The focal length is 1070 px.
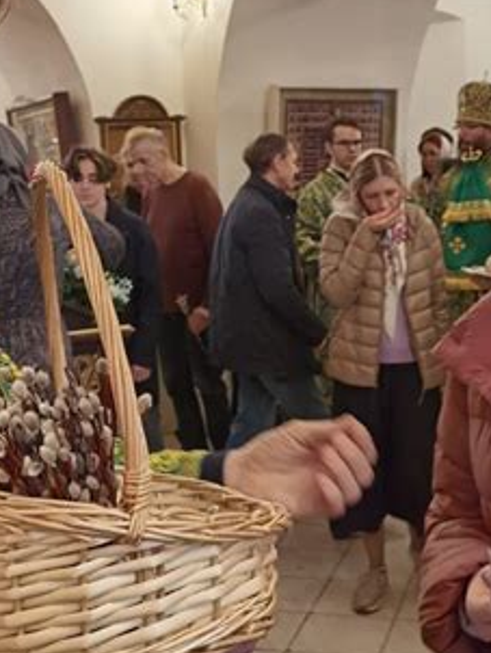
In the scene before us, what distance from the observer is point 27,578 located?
0.88m

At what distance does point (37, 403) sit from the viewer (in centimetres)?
95

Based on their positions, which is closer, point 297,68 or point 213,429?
point 213,429

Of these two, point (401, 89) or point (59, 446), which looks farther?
point (401, 89)

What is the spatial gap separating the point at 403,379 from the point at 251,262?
788mm

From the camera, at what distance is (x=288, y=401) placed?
4516 millimetres

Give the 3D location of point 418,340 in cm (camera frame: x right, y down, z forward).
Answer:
(64, 5, 395)

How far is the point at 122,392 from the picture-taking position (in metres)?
0.98

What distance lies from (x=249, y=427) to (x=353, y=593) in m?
0.85

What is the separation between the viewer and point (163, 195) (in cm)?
576

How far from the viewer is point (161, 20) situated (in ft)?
25.8

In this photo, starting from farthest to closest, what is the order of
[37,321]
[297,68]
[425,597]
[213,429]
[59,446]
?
[297,68]
[213,429]
[37,321]
[425,597]
[59,446]

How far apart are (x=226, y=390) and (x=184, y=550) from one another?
4787 mm

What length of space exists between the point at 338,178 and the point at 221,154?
2.44 metres

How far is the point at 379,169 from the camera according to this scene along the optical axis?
3.85m

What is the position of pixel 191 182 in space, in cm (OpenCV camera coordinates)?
(-29, -77, 571)

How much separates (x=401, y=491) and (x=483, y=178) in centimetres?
137

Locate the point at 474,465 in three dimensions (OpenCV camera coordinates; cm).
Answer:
(29, 18, 138)

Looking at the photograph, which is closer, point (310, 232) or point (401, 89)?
point (310, 232)

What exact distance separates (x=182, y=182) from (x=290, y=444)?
460cm

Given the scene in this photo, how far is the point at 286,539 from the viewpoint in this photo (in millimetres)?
4833

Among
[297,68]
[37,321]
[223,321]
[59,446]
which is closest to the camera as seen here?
[59,446]

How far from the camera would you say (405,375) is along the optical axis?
400 cm
